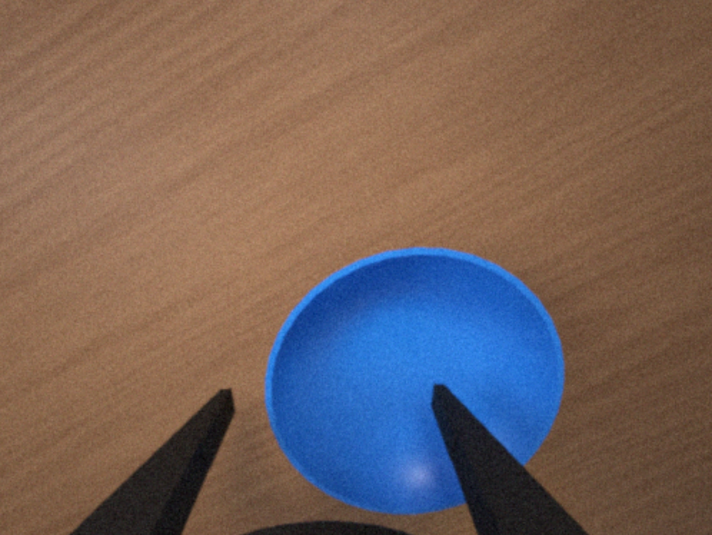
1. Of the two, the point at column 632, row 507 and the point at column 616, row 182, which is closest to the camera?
the point at column 616, row 182
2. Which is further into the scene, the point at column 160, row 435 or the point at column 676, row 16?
the point at column 160, row 435
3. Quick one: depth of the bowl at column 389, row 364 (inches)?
6.3 inches
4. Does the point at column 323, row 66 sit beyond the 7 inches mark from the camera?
nope
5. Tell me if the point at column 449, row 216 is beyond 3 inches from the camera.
yep
